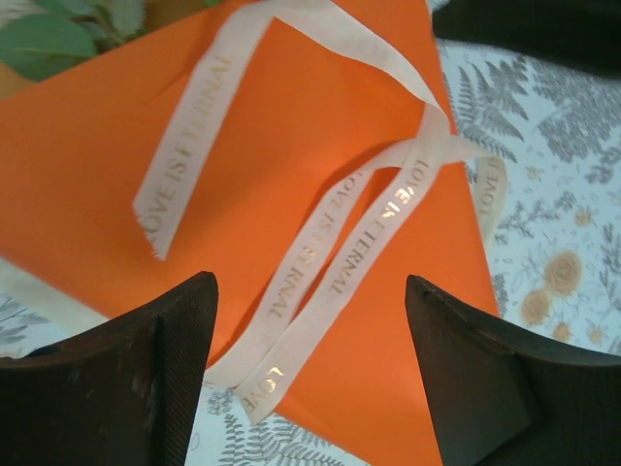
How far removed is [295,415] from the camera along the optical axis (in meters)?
0.24

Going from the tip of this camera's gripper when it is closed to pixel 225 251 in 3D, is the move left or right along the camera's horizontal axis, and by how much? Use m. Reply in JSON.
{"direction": "left", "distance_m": 0.047}

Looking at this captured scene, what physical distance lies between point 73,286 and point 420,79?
0.24 meters

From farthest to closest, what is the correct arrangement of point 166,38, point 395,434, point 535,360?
point 395,434, point 166,38, point 535,360

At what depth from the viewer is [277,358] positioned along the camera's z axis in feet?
0.75

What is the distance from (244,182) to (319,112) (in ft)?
0.22

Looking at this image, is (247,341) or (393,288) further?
(393,288)

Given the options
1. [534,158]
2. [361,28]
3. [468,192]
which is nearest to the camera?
[361,28]

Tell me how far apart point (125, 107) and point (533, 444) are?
0.699 feet

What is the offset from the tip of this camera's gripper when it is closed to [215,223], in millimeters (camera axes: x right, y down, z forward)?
(-52, -24, 64)

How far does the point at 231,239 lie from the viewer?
21.7 cm

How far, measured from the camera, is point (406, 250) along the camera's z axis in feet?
0.85

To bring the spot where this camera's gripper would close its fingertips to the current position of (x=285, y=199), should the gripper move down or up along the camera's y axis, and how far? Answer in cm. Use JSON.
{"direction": "up", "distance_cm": 3.9}

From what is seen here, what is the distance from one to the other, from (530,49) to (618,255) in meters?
0.30

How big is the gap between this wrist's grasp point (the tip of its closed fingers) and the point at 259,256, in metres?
0.08

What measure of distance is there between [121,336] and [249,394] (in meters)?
0.16

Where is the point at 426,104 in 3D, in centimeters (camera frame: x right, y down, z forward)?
(8.3, -9.0, 26.3)

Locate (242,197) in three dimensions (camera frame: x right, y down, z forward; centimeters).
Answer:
(-3.7, -2.1, 21.9)

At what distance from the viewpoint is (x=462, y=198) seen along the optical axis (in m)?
0.28

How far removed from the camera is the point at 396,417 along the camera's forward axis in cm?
25.7

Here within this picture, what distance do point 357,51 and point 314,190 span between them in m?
0.09

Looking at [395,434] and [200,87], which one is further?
[395,434]

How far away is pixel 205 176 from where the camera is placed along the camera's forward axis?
8.35 inches

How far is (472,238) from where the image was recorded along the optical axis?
0.930 feet

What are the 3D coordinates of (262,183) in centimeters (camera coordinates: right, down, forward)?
(-2.6, -2.9, 22.3)

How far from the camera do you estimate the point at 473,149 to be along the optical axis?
0.934 feet
